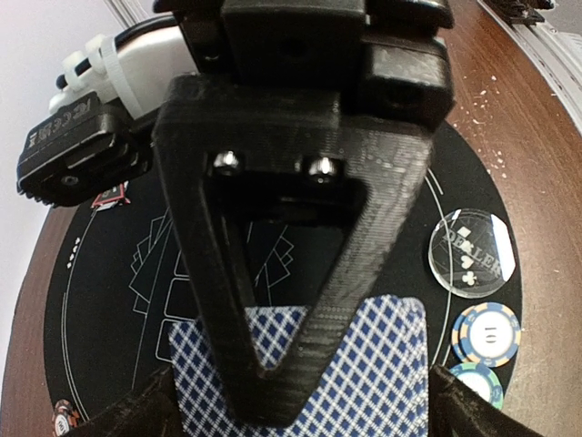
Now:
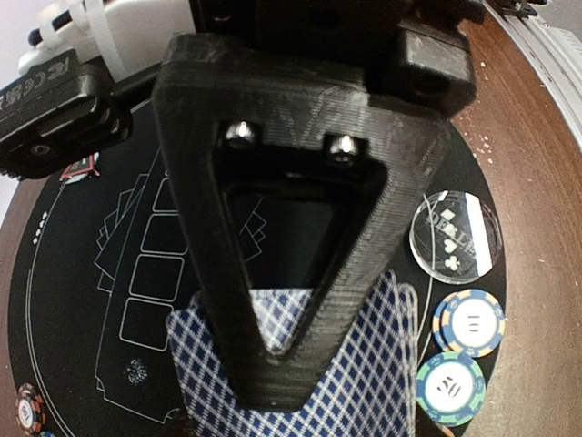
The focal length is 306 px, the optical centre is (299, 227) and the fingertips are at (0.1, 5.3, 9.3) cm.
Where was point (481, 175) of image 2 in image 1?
[495, 190]
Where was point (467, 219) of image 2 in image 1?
[483, 235]
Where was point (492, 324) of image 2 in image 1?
[508, 335]
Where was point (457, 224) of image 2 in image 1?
[473, 240]
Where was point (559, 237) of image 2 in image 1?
[574, 246]
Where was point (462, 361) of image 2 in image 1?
[480, 371]
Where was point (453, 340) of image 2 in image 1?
[471, 352]
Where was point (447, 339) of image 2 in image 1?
[466, 350]
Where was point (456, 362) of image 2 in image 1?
[474, 372]
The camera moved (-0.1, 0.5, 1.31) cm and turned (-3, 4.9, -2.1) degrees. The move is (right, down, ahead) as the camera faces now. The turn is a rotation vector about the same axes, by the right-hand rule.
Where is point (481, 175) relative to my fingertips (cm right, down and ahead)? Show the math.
In image 1: (495, 190)
Lens distortion: too large to triangulate
Depth: about 19.4 cm
Right of the camera: about 13.3 cm
Down from the camera: about -3.8 cm
Offset = (right, down, depth) - fingertips = (13.3, -3.8, 19.4) - (0.1, 5.3, 9.3) = (13.2, -9.1, 10.1) cm
Would closing now pinch that exact spot? no
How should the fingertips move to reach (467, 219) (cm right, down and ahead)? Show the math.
In image 1: (483, 235)
Lens distortion: too large to triangulate
Depth: about 17.7 cm
Right of the camera: about 10.8 cm
Down from the camera: about -0.5 cm
Offset = (right, down, depth) - fingertips = (10.8, -0.5, 17.7) - (0.1, 5.3, 9.3) = (10.7, -5.8, 8.4) cm
Would closing now pinch that exact spot? no
